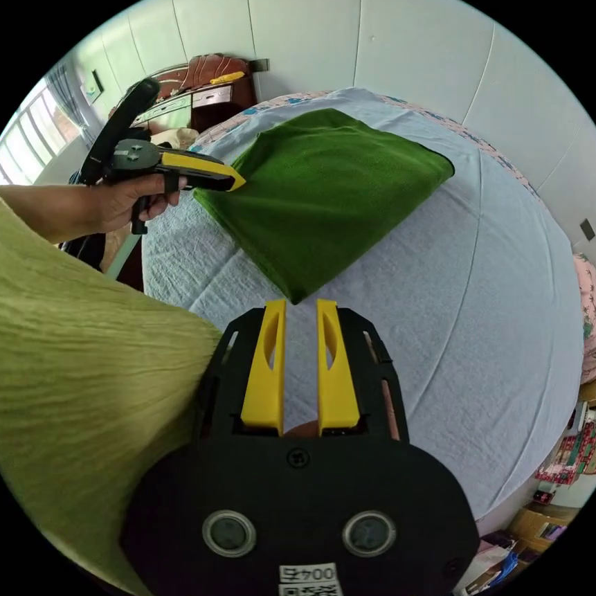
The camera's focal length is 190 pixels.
Q: Checking: how far is the point at (430, 295) from my camera right now? In inches, please.
A: Looks like 8.1 inches.
Q: Which is nearer to the camera, would you say: the point at (446, 263) or the point at (251, 391)?
A: The point at (251, 391) is nearer the lens.
Q: In this picture, how far from the camera is the point at (446, 306)? In inches, please.
A: It's 7.8 inches away.
Q: Estimate the camera's range to the point at (345, 200). In inches, please.
A: Estimated at 8.7 inches.
Q: How far from the camera would you say the point at (349, 289) is? In inches, please.
A: The point at (349, 289) sits about 8.5 inches away.
Q: Guess how far the point at (276, 165) is from the lens. In inches, please.
A: Close to 10.1 inches.
Q: Please compute the straight-line distance between the point at (446, 263) and the point at (276, 165). In inches, please.
A: Around 11.4 inches.
Q: In three-dimensional space, how far apart are the point at (446, 306) and the point at (251, 391)? In inches, please.
A: Estimated: 9.6 inches.
